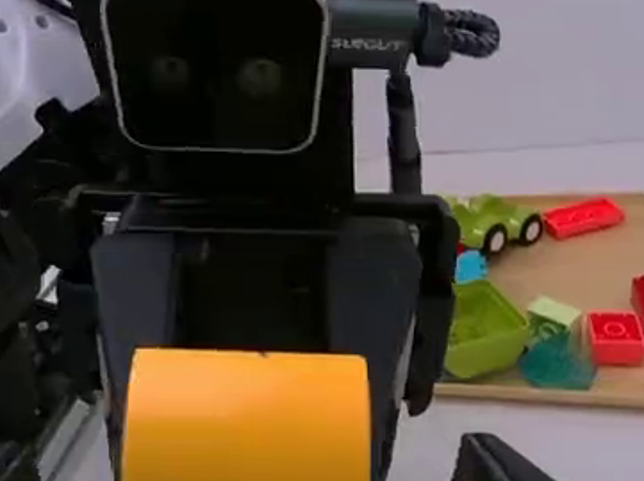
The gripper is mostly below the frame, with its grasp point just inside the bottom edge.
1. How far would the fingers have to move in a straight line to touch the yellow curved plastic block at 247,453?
0.011 m
